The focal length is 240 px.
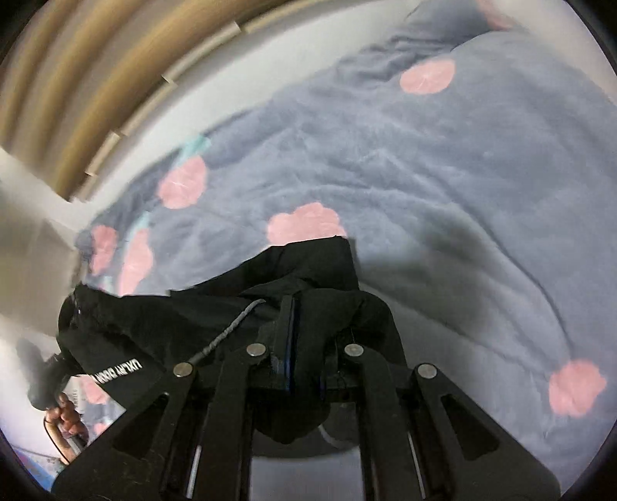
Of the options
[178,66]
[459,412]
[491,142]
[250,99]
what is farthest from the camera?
[250,99]

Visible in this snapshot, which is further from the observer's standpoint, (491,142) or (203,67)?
(203,67)

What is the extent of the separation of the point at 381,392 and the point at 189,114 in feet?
2.868

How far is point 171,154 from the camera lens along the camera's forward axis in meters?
0.755

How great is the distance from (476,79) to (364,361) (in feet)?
1.675

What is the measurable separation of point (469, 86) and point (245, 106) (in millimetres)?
667

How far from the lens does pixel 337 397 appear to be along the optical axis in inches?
2.66

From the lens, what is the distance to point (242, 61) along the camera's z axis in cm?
53.1

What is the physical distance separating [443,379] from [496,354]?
0.297 meters

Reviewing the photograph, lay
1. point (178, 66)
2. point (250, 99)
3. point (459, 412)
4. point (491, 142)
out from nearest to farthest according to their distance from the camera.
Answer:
point (459, 412) < point (491, 142) < point (178, 66) < point (250, 99)

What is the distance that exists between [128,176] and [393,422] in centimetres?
112.0

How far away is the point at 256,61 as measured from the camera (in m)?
0.540

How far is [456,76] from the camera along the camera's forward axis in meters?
0.308

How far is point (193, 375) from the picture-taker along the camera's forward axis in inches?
2.50

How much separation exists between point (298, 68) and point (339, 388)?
2.649 ft

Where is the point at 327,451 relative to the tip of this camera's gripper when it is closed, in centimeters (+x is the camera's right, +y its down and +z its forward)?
(2.5, 21.1, 8.0)

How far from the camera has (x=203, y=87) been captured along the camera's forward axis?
1.875 feet

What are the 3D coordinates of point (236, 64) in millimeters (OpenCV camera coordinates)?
(-210, -556, 534)

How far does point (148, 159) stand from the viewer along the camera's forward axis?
740 millimetres

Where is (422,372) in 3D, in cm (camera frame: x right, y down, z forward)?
(3.8, 4.1, 6.3)

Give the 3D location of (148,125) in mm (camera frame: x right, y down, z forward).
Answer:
(-543, -428, 603)

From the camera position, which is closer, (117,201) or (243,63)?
(243,63)

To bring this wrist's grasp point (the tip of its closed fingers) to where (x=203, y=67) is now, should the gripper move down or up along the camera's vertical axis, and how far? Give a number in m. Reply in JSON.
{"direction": "up", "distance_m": 0.576}

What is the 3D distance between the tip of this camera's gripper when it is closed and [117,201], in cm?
116.2

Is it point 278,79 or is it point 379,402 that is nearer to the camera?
point 379,402

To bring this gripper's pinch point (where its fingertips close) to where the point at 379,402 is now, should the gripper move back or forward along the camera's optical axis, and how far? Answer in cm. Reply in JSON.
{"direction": "back", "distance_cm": 7.6}

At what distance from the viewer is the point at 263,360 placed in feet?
0.243
